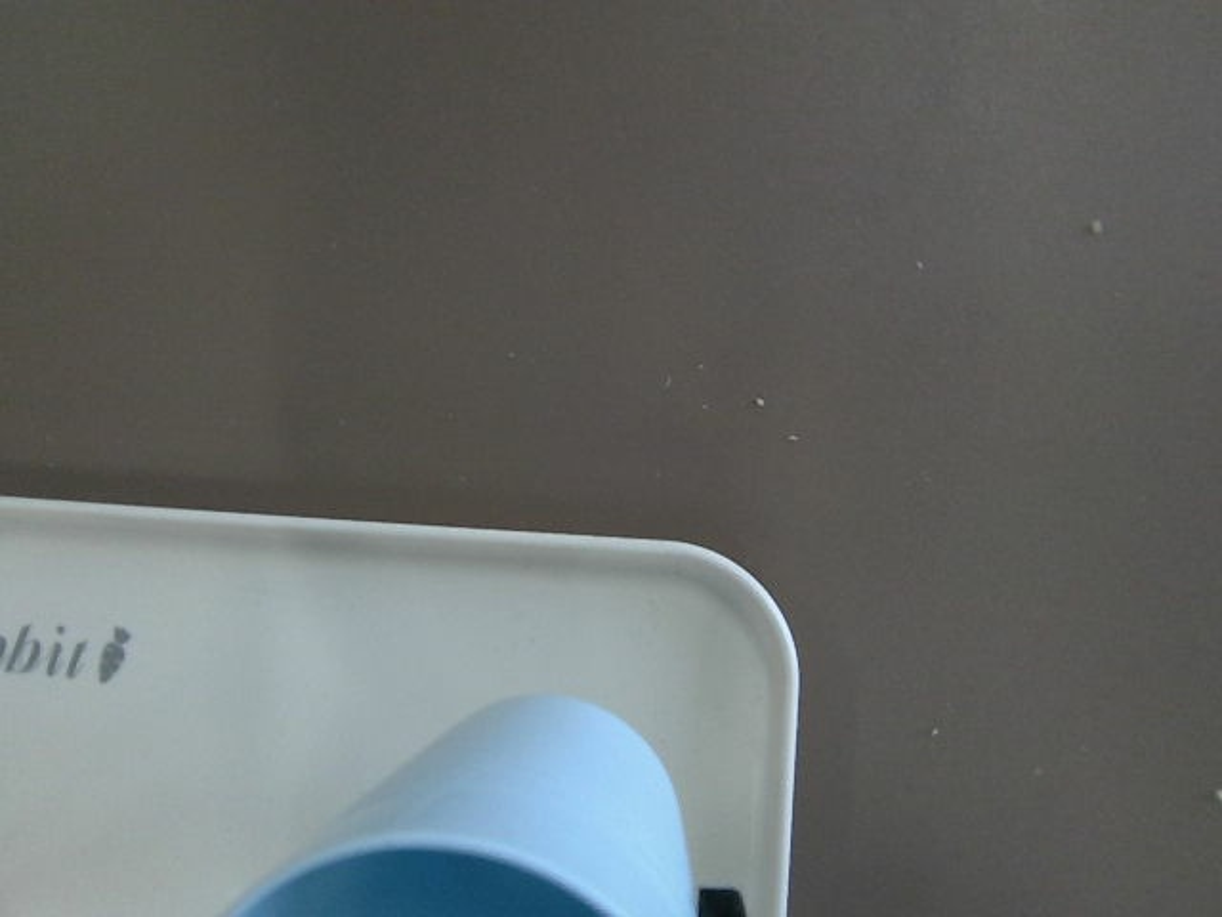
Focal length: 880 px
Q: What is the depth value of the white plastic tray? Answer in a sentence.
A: The camera is separated from the white plastic tray by 25.5 cm.
